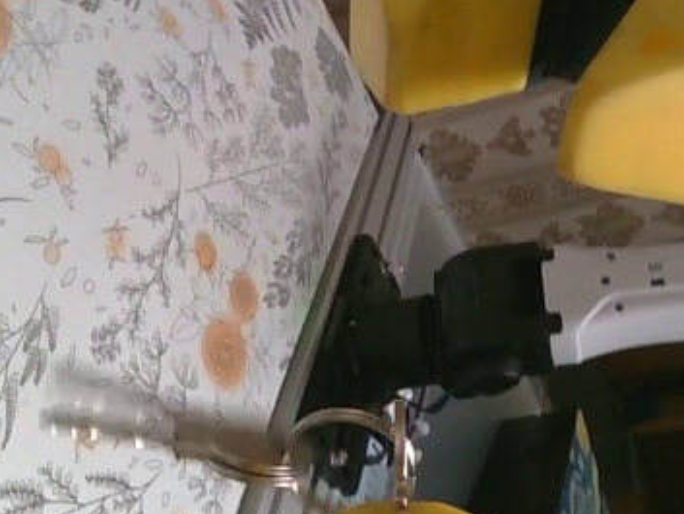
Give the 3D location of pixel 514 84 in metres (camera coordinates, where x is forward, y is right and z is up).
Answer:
(0.154, 0.036, 0.036)

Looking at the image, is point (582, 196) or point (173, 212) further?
point (582, 196)

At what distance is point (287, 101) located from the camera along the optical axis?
21.34 inches

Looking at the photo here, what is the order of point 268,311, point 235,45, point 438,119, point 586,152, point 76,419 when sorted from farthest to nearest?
point 438,119
point 235,45
point 268,311
point 76,419
point 586,152

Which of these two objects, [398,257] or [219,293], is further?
[398,257]

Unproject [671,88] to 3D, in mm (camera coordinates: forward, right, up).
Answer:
(92, 41, 21)

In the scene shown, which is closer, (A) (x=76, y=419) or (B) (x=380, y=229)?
(A) (x=76, y=419)

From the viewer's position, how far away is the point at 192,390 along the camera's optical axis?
384 millimetres

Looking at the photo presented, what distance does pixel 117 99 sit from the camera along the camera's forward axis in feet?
1.25

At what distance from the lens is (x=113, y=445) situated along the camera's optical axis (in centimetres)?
32.9

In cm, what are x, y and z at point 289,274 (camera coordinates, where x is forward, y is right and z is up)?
(49.3, -3.3, -1.1)

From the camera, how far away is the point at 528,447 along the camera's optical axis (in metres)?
0.72

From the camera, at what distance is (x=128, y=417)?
341 millimetres

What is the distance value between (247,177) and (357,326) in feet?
0.42

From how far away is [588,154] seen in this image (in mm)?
97

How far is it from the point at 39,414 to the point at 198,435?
0.316 feet

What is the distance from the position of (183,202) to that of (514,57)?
0.949ft

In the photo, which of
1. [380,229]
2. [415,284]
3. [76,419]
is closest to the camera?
[76,419]

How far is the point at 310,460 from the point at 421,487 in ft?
0.53

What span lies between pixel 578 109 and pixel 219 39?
416 millimetres

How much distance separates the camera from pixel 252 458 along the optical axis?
414mm

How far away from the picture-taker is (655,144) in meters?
0.10

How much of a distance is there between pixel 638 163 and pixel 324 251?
446 millimetres
